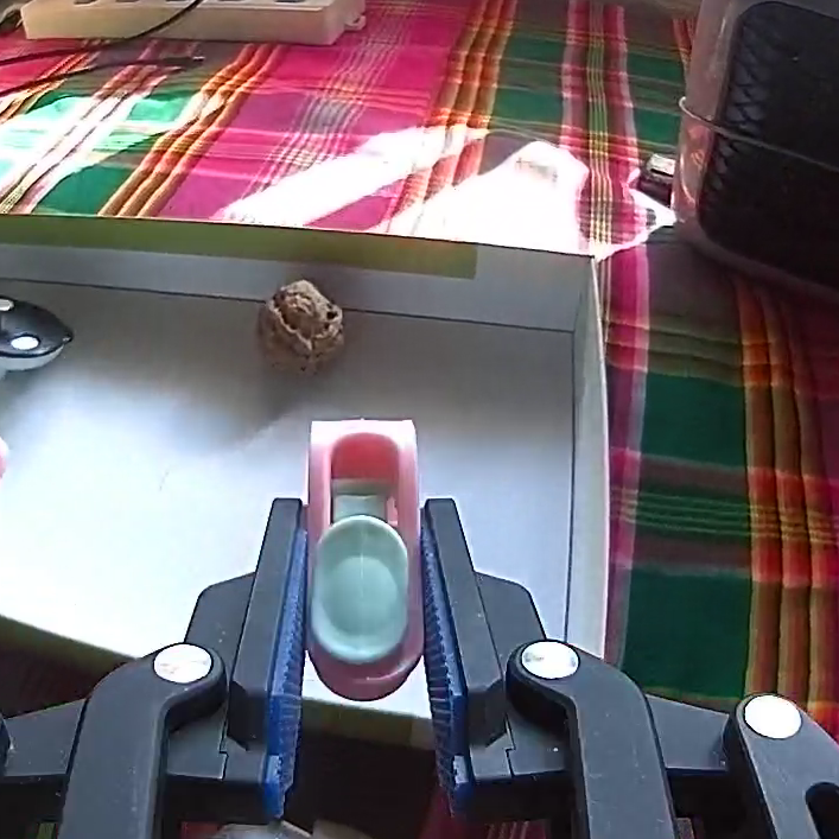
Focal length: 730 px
Q1. If this image loads line by line from the top down, which of the walnut or the white power strip appears on screen first?
A1. The white power strip.

Q2. Tearing strips off a print of this image starting at its top, which of the walnut or the white power strip is torn away first?
A2. The white power strip.

